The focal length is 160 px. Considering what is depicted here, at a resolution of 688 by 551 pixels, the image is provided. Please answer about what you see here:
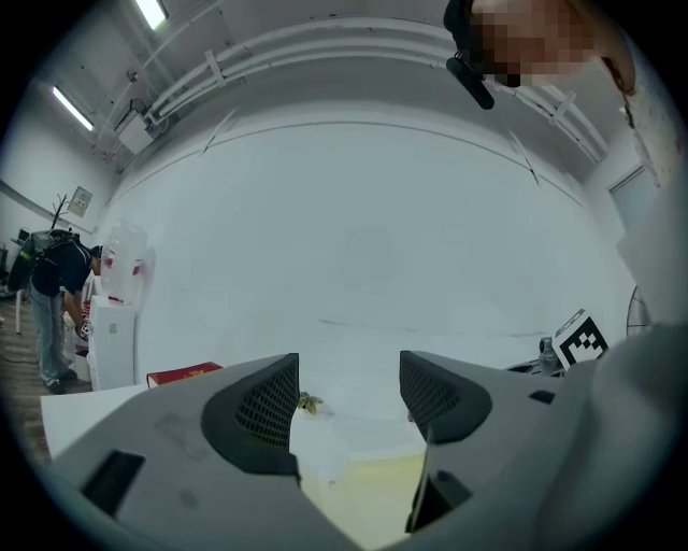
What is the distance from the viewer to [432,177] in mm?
623

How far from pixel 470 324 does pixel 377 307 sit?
339 mm

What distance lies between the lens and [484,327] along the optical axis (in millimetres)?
463

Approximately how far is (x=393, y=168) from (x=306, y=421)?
3.312 ft

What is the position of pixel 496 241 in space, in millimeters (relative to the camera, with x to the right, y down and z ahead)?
(631, -139, 534)

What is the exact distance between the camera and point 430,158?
0.65 metres

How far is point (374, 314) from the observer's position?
1.650ft

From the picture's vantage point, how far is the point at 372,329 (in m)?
0.49

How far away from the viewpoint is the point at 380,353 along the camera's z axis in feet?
1.55

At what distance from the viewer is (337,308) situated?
1.689ft

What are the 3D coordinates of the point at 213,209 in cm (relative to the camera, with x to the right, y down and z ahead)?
(-68.4, -33.5, 66.4)

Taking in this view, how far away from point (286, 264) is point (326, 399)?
1.579ft

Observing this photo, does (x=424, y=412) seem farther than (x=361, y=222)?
No

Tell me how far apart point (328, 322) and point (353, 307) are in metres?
0.09

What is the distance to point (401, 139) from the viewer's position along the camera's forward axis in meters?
0.70

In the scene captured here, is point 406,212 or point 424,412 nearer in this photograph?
point 424,412

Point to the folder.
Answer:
[371,484]

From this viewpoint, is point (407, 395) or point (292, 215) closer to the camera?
point (407, 395)
